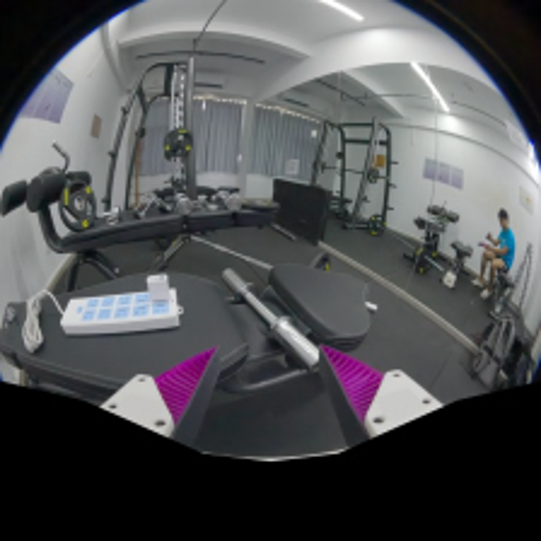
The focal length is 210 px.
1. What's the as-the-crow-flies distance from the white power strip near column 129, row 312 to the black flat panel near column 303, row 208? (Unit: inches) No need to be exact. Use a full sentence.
A string stretched from the white power strip near column 129, row 312 to the black flat panel near column 303, row 208 would measure 104 inches.
